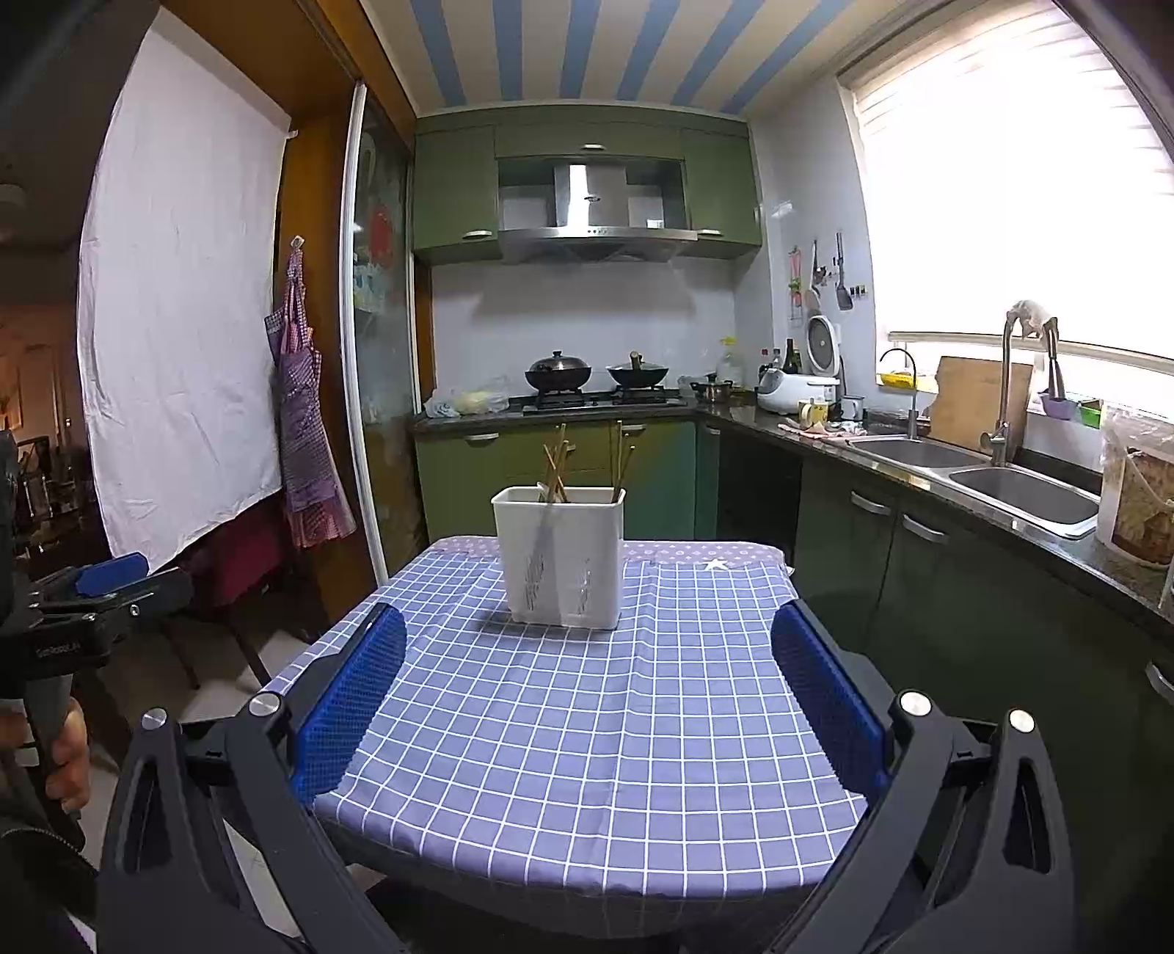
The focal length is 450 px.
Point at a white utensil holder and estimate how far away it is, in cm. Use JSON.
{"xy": [560, 551], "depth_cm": 49.5}
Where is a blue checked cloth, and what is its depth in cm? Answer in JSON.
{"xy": [637, 780], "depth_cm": 29.9}
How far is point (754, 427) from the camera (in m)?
1.43
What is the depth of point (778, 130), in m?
1.64
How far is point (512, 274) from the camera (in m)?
2.28
